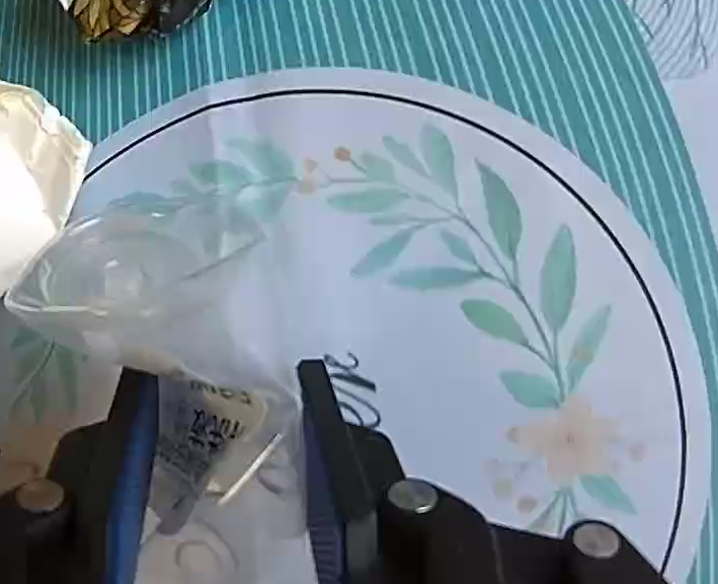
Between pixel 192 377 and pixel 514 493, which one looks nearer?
pixel 192 377

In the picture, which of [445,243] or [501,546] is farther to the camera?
[445,243]

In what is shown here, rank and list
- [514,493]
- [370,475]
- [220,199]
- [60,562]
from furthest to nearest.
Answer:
[220,199]
[514,493]
[370,475]
[60,562]

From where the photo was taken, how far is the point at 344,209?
14.9cm

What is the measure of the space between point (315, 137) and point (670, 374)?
4.12 inches

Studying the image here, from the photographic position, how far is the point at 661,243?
13.4 centimetres

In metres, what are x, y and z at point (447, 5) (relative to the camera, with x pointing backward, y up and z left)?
(-0.153, 0.075, -0.026)

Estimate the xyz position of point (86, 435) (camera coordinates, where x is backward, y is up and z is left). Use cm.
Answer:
(-9.5, -2.5, 4.4)

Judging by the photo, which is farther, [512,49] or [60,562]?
[512,49]

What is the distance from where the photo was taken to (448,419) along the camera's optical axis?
136 millimetres

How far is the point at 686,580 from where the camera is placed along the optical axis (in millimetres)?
120

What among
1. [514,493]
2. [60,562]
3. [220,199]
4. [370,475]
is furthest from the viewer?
[220,199]

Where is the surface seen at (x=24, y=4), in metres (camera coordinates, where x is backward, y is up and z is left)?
(-0.181, 0.103, 0.117)

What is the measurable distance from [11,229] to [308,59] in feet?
0.294

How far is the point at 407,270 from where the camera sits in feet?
0.471

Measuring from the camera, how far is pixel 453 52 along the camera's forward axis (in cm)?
15.0

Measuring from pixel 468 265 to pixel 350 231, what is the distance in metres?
0.029

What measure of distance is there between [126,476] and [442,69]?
120 millimetres

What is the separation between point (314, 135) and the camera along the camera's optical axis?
153 millimetres

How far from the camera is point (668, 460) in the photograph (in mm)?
126

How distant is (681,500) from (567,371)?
4.3 centimetres

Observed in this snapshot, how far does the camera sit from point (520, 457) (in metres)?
0.132

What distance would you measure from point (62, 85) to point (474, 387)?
0.150m
